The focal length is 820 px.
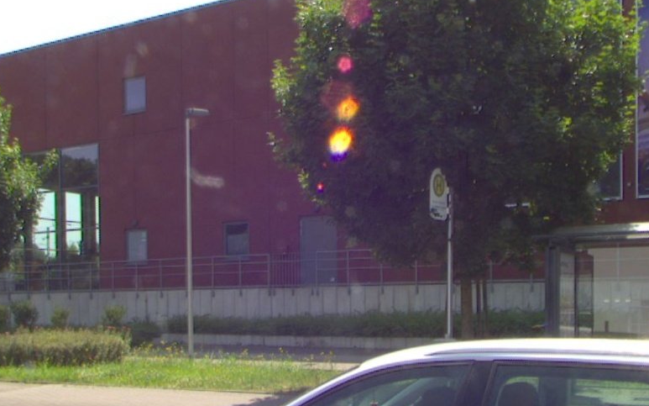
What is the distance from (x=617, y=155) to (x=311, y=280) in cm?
1682

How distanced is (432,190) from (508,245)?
1419 mm

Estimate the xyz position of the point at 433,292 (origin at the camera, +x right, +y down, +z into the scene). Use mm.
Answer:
(3258, 2591, 24734)

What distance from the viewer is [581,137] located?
12508 mm

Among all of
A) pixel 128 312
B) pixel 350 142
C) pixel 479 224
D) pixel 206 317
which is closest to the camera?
pixel 350 142

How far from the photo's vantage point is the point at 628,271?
2380cm

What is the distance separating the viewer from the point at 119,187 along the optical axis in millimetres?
33414

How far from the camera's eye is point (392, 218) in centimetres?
1346

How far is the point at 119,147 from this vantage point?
33.6m

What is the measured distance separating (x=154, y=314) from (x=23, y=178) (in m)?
8.84

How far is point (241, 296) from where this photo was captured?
28.0 metres

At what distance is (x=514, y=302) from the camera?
2356cm

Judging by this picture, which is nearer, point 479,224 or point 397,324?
point 479,224

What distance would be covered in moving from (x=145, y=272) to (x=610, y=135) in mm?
23059

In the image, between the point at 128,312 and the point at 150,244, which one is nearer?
the point at 128,312

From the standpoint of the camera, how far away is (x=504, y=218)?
1353 cm

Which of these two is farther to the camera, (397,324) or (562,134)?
(397,324)

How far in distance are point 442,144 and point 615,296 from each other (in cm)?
1222

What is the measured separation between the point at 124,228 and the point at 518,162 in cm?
2349

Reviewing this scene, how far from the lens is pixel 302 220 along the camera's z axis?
95.9 ft

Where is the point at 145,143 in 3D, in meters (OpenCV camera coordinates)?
(-7.13, -2.23, 32.92)

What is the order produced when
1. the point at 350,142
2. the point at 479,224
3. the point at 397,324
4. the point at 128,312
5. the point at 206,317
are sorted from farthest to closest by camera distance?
the point at 128,312 → the point at 206,317 → the point at 397,324 → the point at 479,224 → the point at 350,142

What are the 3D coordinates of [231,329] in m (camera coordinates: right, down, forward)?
(-3.11, 4.03, 26.92)
